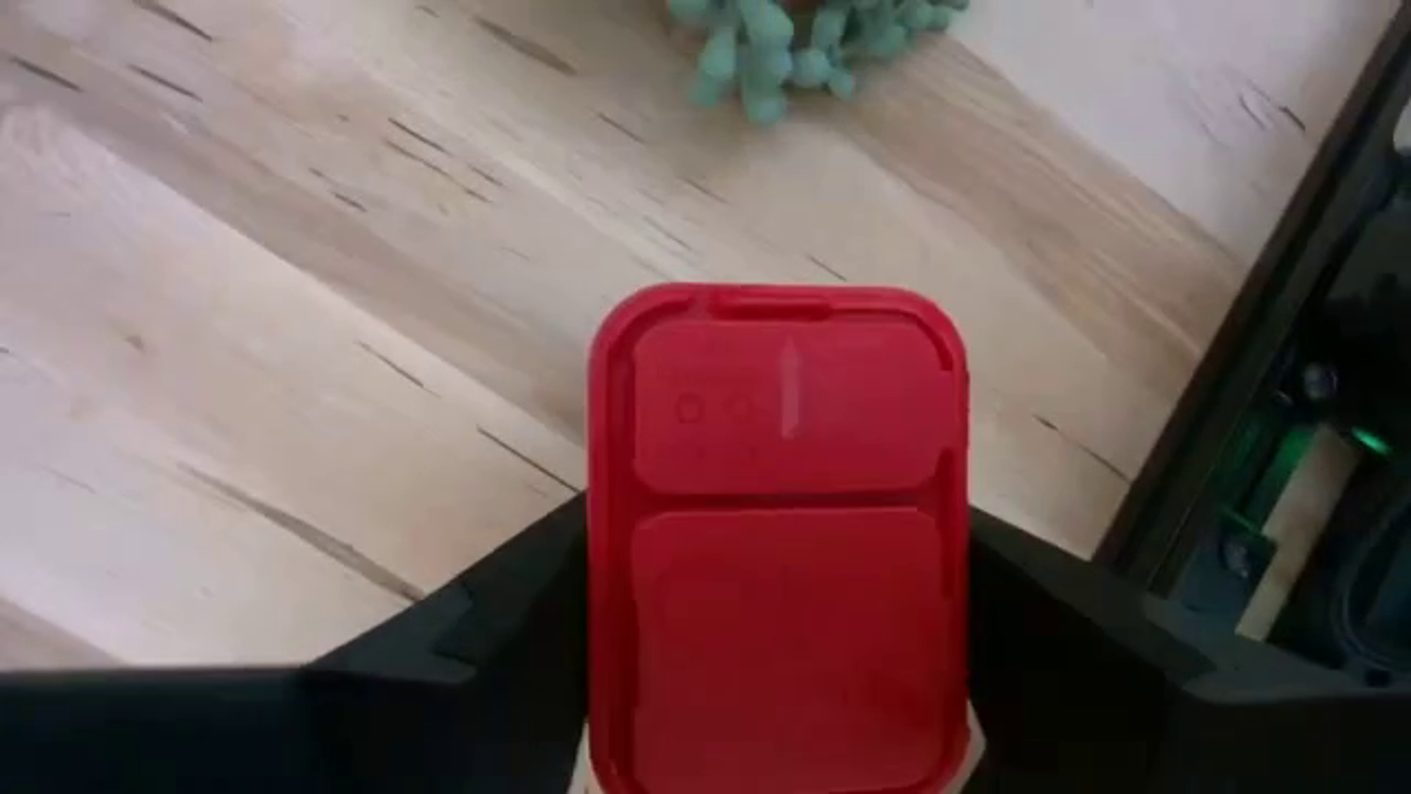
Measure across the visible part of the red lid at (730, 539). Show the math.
Actual size ~ 4.6 cm
Edges: (589, 539), (964, 539)
Apparent size = 964 - 589 = 375 px
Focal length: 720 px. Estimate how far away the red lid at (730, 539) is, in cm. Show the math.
Depth = focal length * actual size / apparent size = 720 * 4.6 / 375 = 8.8 cm
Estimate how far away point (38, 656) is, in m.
0.149
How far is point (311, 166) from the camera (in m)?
0.157
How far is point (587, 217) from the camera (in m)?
0.166
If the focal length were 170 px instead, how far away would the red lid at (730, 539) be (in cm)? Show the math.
Depth = focal length * actual size / apparent size = 170 * 4.6 / 375 = 2.1 cm
